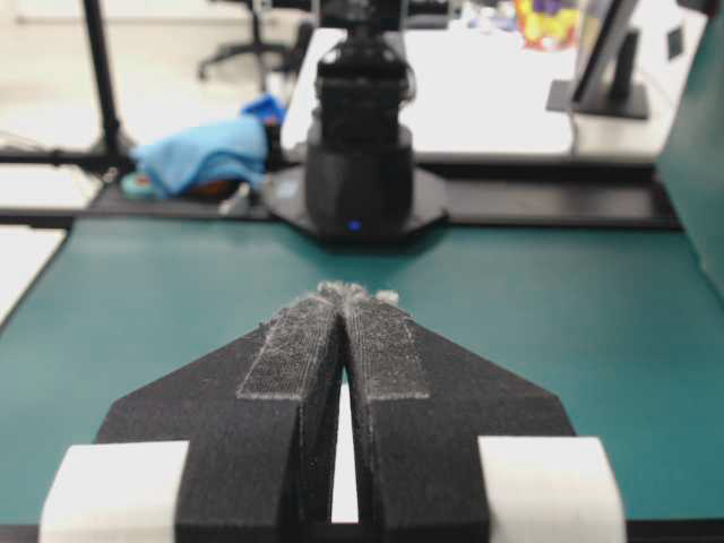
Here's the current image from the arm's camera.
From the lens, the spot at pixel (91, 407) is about 0.559 metres away.
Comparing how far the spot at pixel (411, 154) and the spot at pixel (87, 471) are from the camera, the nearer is the spot at pixel (87, 471).
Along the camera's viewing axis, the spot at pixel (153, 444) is 0.078 metres out.
